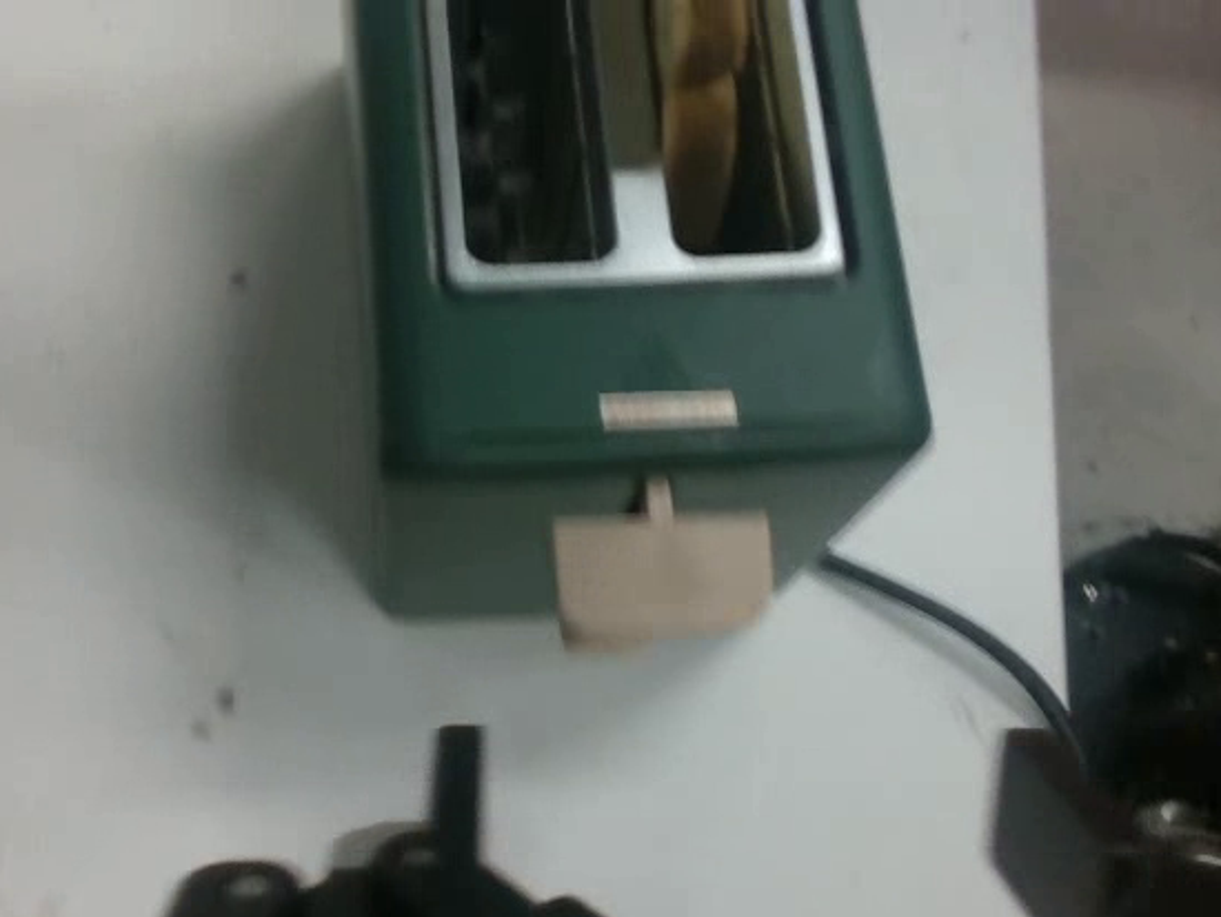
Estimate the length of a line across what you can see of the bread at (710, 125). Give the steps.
True size ≈ 1.7 cm
Edges: (662, 125), (738, 125)
Size in the image = 738 − 662 = 76 px
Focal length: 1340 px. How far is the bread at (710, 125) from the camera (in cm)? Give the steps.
Distance from the camera = focal length × true size / size in the image = 1340 × 1.7 / 76 = 30.0 cm
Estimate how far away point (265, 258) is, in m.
0.459
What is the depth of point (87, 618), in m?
0.421
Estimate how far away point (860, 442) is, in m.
0.300
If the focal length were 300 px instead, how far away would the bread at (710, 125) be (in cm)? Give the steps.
Distance from the camera = focal length × true size / size in the image = 300 × 1.7 / 76 = 6.7 cm
